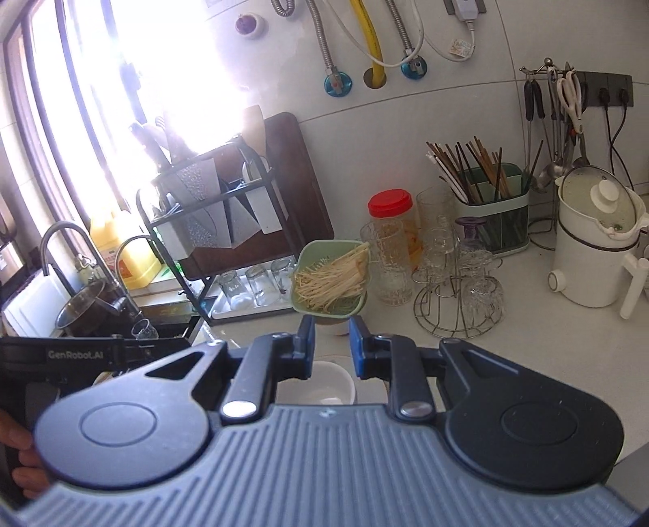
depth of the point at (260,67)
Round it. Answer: 53 cm.
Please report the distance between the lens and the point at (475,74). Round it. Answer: 49 cm.
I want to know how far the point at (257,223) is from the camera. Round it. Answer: 56 cm.
